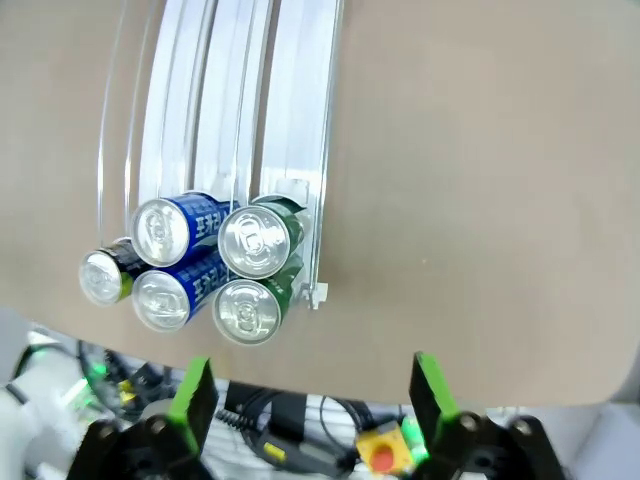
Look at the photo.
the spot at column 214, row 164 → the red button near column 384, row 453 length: 47.3cm
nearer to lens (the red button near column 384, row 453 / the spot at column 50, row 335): The red button near column 384, row 453
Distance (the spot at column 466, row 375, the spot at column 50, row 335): 80.7cm
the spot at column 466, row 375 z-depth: 39.9cm
